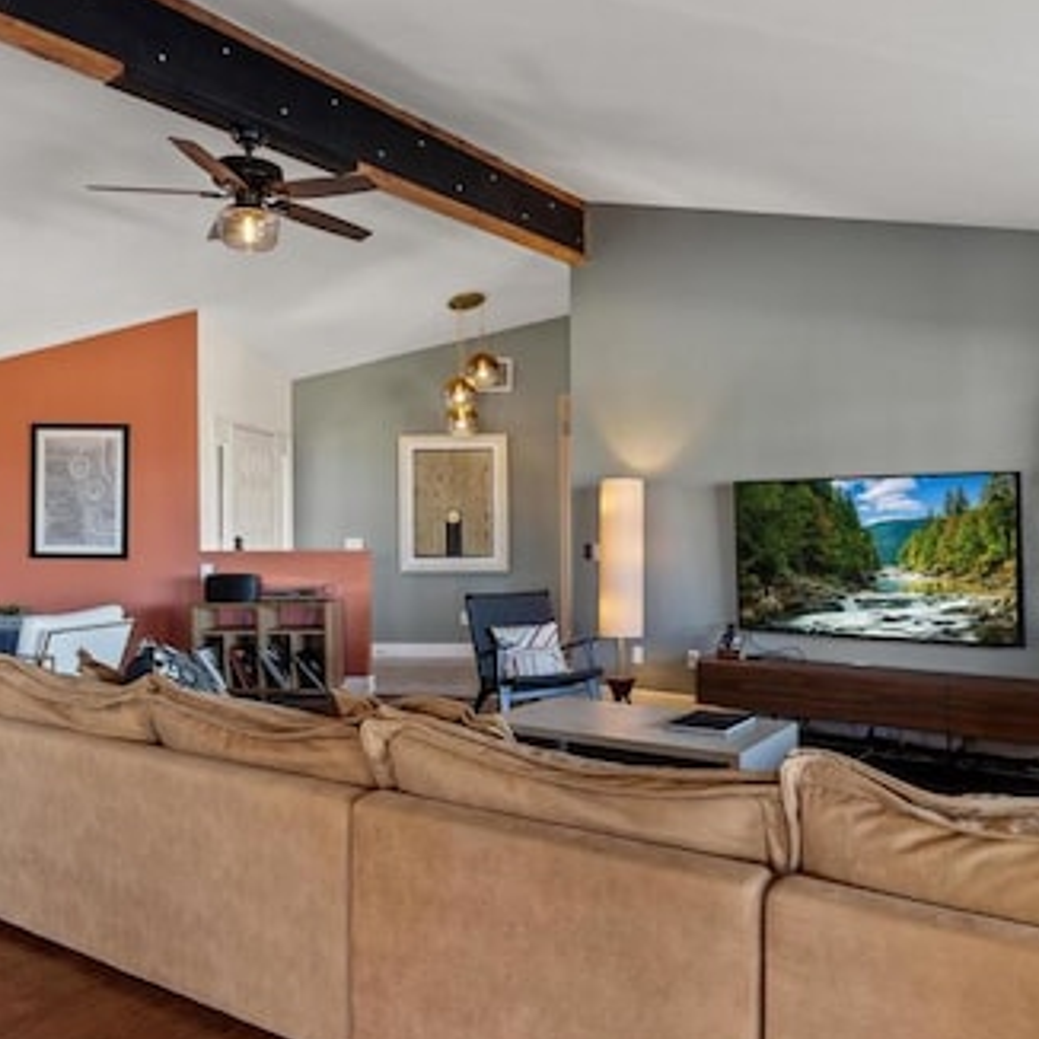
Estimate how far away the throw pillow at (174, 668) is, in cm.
368.8
